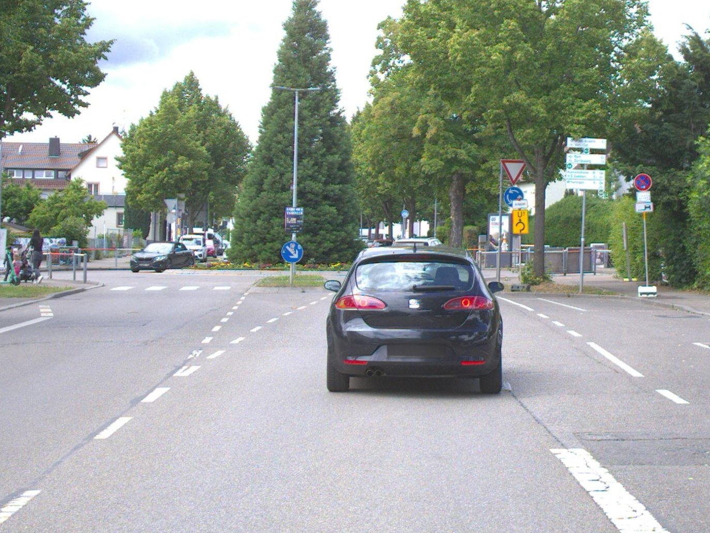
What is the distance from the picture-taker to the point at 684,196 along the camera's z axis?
45426mm

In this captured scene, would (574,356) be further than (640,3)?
No

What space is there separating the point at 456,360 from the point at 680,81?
103 ft

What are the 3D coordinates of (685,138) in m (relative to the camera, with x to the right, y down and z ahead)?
(8.59, -3.30, 45.85)

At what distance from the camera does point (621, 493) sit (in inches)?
422

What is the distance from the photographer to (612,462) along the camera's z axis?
12222mm

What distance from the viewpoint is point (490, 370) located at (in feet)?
53.9

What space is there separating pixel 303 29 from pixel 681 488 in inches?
2501

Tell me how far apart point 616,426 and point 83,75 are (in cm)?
3407

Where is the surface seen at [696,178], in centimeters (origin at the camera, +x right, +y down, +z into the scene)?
(883, -226, 4562)

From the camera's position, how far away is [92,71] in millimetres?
47022

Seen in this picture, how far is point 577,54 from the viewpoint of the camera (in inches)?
1891

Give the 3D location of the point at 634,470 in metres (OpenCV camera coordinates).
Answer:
(1.87, 1.36, 11.85)

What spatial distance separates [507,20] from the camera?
1836 inches

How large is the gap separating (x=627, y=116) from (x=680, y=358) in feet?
80.5

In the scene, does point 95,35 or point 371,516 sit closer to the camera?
point 371,516

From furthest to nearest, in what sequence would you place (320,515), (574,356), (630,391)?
(574,356)
(630,391)
(320,515)

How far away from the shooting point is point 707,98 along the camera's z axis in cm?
4565

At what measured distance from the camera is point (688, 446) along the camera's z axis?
43.3 feet

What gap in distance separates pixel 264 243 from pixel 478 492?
6145cm

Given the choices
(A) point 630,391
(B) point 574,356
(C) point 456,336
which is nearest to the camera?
(C) point 456,336

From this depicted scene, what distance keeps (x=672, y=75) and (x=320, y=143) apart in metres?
26.6
